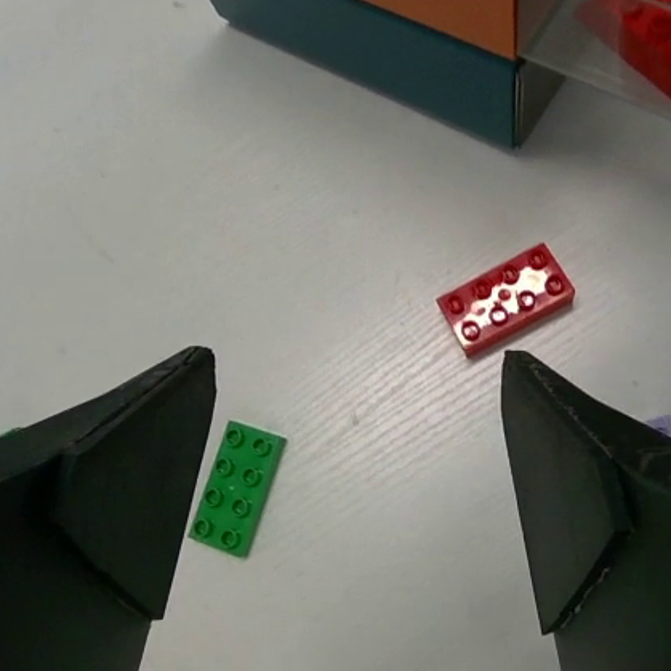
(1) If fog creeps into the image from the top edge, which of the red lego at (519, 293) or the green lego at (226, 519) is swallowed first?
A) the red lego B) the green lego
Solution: A
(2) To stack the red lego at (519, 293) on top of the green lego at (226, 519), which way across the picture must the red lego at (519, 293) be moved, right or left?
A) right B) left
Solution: B
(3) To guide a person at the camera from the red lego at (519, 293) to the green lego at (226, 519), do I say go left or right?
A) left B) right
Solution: A
